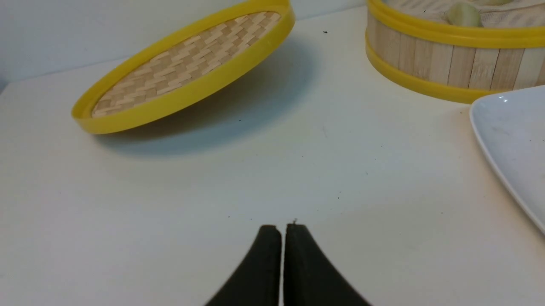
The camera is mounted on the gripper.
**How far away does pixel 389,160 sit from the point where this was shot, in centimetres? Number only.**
32.1

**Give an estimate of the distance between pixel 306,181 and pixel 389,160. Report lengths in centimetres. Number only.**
7.2

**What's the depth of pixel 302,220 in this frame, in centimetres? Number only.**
28.7

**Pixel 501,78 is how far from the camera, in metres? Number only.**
0.336

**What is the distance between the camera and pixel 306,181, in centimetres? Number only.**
31.5

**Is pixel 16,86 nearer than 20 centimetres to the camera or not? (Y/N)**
N

